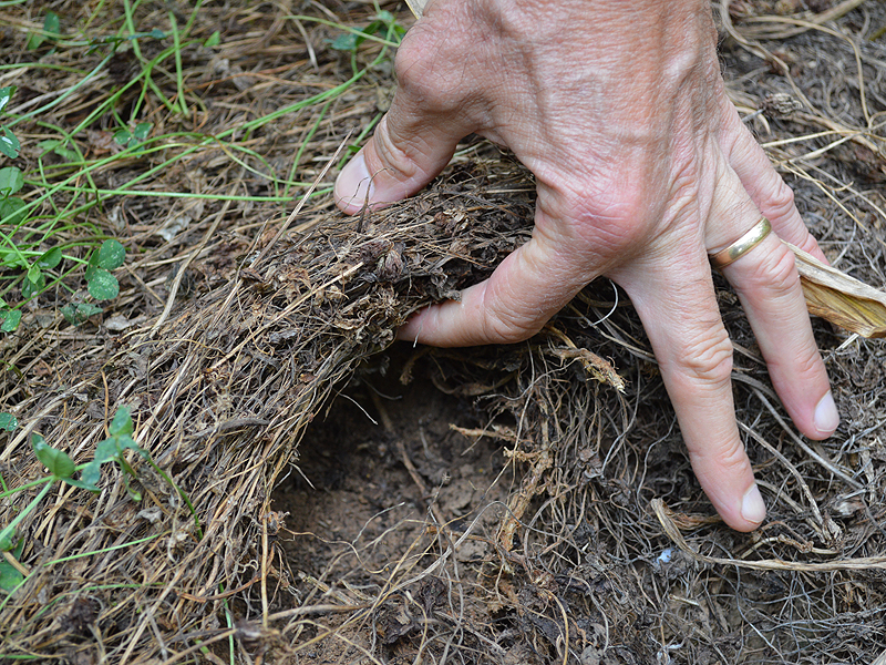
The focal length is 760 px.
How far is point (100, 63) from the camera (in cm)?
27.9
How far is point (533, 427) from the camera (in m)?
0.241
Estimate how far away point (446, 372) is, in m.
0.263
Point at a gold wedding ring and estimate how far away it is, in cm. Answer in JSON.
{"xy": [742, 244], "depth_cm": 22.5}
